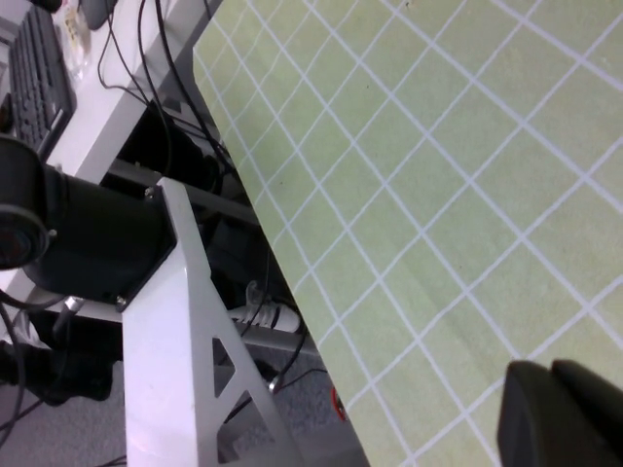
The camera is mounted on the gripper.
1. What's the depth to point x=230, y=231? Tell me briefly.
About 146.6 centimetres.
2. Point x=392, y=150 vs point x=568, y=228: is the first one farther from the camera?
yes
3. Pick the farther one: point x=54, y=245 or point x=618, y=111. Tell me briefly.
Farther: point x=54, y=245
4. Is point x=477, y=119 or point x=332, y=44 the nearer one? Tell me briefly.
Closer: point x=477, y=119
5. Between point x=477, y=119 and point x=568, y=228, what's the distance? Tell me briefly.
Close to 8.7 centimetres.
